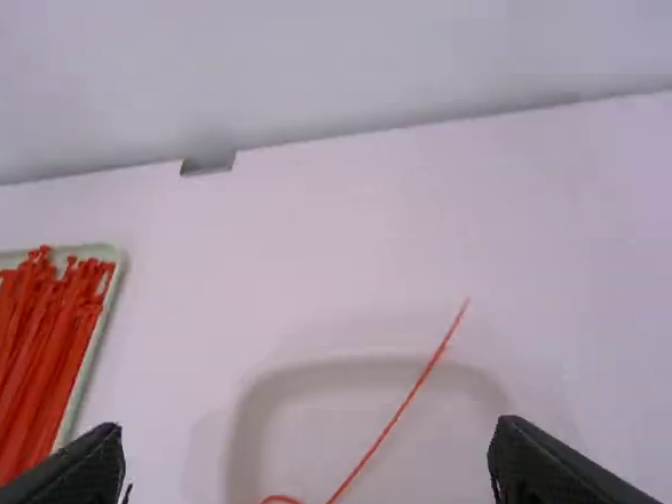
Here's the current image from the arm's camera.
Query: What about the pale green tray at (108, 257), within 300 mm of the jaw tips? Yes or no?
Result: no
Query: how much further does the gripper need to advance to be level with the white bowl at (282, 400)
Reply in plain English.
Result: The forward distance from the fingertips along the gripper's axis to the white bowl at (282, 400) is 192 mm.
Query: Horizontally speaking, is the white bowl at (282, 400) right of the tool tip? Yes or no?
Result: no
